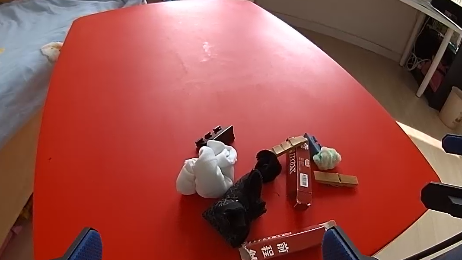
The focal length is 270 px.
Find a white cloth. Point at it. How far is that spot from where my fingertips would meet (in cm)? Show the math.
Where the fingertips would meet: at (211, 226), depth: about 13.1 cm
White cloth: at (208, 175), depth: about 22.5 cm
Ahead = object depth - fingertip depth = 22.5 - 13.1 = 9.4 cm
Right of the fingertips: about -0.3 cm
Down from the fingertips: about -1.9 cm
Total distance = sqrt(ahead^2 + right^2 + down^2) = sqrt(9.4^2 + (-0.3)^2 + (-1.9)^2) = 9.6 cm
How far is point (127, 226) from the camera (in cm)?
22.8
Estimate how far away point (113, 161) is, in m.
0.276
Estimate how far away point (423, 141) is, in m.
1.101
